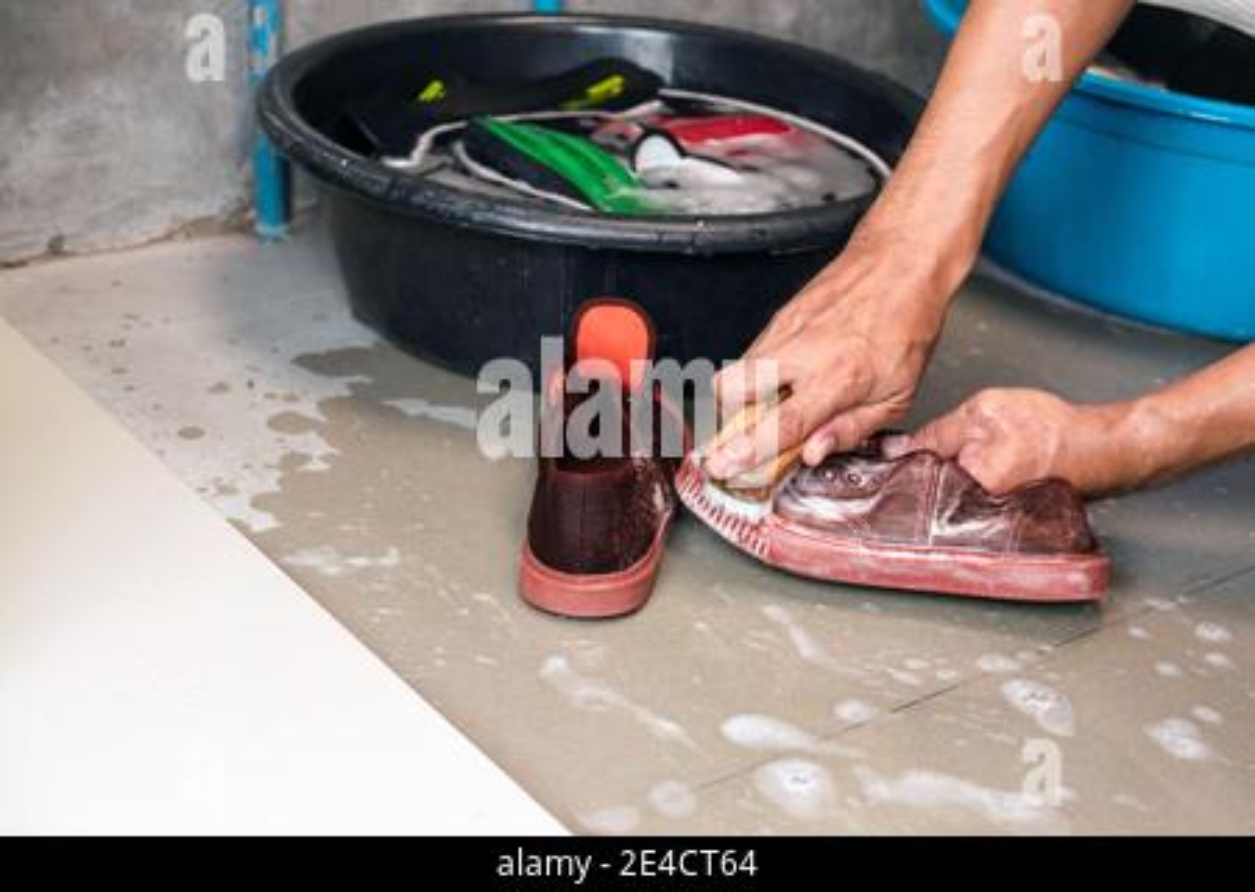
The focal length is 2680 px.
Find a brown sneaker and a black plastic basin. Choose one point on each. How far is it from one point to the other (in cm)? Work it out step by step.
Brown sneaker: pixel (913, 531), depth ≈ 174.0 cm
Black plastic basin: pixel (545, 249), depth ≈ 187.1 cm
Offset in the image plane ≈ 31.0 cm
Depth offset = 187.1 - 174.0 = 13.1 cm
Distance = √(offset in the image plane² + depth offset²) = √(31.0² + 13.1²) = 33.7 cm
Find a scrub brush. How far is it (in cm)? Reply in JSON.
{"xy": [740, 489], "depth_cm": 174.5}
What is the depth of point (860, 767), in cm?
160.8
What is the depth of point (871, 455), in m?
1.77
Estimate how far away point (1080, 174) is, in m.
2.12
